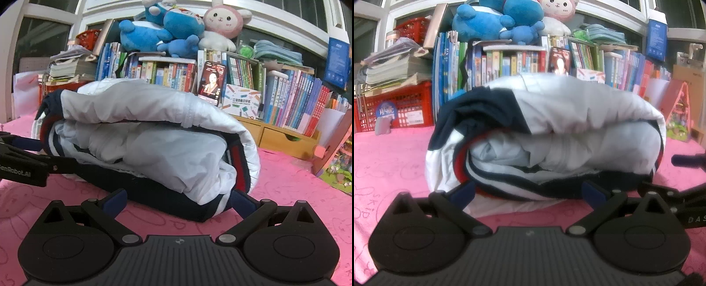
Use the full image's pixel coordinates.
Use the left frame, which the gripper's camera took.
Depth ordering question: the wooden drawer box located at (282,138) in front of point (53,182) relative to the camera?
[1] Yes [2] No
[2]
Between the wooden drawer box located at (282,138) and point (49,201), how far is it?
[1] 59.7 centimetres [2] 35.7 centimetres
[1]
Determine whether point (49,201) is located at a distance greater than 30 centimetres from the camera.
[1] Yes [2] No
[2]
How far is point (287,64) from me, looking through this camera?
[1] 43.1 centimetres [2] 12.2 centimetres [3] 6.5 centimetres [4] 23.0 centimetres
[1]
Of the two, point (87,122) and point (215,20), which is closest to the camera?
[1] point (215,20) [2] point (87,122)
[2]
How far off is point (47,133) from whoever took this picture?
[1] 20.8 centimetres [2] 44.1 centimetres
[1]
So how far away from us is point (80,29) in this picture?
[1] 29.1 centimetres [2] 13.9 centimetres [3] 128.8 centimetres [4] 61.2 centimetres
[4]
